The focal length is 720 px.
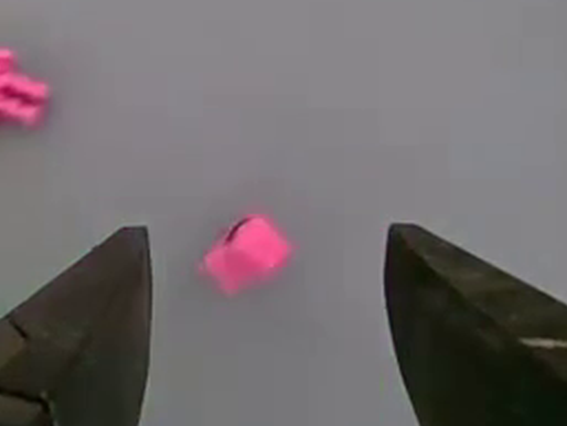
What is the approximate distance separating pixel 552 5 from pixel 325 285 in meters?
0.106

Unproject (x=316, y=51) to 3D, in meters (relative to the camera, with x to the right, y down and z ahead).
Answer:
(0.008, -0.044, 0.195)

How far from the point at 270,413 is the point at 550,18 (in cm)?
13.7

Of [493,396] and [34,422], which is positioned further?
[493,396]

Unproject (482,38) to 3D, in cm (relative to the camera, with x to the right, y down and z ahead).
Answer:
(5.6, -5.0, 20.8)

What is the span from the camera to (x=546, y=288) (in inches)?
8.19

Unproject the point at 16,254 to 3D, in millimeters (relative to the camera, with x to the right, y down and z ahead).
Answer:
(-66, 10, 173)

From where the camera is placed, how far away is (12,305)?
17.2cm

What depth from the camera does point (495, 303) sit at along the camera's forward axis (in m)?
0.083

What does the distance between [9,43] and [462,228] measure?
0.130m

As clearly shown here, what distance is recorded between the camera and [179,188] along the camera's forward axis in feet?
0.603

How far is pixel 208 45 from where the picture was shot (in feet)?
0.615

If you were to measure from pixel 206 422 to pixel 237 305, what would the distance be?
3.0 cm

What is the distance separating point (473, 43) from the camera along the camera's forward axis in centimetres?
20.7

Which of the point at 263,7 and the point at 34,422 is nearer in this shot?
the point at 34,422

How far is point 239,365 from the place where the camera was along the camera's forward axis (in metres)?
0.185

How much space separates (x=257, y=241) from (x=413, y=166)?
0.064m

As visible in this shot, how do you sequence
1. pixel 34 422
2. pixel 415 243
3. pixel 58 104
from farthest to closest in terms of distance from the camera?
pixel 58 104 > pixel 415 243 > pixel 34 422

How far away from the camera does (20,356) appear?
6.6cm

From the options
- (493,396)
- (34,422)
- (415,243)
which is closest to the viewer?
(34,422)

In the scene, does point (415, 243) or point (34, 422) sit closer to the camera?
point (34, 422)

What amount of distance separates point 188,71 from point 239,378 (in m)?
0.080

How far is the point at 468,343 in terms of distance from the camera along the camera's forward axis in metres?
0.084
